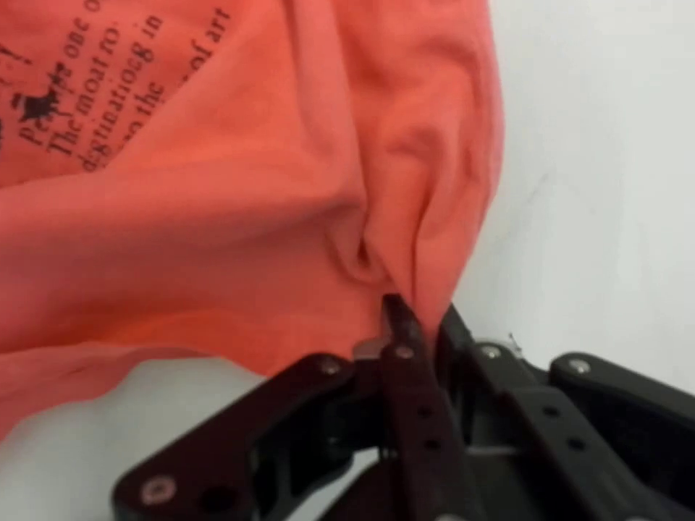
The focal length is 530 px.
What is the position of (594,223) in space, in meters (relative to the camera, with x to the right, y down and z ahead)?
(0.089, -0.014, 0.199)

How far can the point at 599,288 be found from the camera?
0.210 meters

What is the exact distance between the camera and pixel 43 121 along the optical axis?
16.0 centimetres

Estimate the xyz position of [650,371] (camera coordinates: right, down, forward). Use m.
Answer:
(0.125, 0.046, 0.228)

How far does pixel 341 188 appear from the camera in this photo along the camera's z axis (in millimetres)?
156

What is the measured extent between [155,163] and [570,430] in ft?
0.422

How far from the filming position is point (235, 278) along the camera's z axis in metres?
0.177

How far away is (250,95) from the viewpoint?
15.4cm

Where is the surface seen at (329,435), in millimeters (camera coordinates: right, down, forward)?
(-4, 40, 121)

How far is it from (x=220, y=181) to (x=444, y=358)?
0.263 ft

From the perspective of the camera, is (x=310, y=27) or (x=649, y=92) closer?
(x=310, y=27)

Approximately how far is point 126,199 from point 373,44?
86 millimetres

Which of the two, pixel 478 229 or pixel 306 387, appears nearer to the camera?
pixel 306 387

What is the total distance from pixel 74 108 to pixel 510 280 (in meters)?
0.161

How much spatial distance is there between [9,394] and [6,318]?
33 mm

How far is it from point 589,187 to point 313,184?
0.103m

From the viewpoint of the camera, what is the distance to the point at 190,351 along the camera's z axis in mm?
184

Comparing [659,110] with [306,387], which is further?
[659,110]

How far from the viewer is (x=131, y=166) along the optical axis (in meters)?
0.157

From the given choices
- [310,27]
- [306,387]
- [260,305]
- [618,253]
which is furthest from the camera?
[618,253]

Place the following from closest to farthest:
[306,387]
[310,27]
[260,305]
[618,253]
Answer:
[306,387] < [310,27] < [260,305] < [618,253]

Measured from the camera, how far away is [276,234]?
17.0 cm

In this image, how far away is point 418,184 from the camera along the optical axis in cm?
16.3
